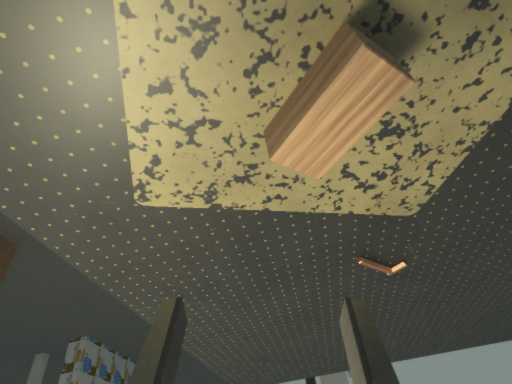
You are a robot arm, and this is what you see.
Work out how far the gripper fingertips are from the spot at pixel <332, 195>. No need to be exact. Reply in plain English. Measured from the fingertips, the spot at pixel <332, 195> is 18 cm away.
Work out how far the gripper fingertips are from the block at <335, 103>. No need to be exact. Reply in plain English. Measured from the fingertips, the block at <335, 103> is 12 cm away.
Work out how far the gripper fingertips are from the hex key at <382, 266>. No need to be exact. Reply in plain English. Measured from the fingertips, the hex key at <382, 266> is 31 cm away.
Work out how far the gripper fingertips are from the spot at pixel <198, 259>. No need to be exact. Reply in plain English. Measured from the fingertips, the spot at pixel <198, 259> is 22 cm away.
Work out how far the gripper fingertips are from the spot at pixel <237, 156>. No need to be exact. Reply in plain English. Measured from the fingertips, the spot at pixel <237, 156> is 13 cm away.
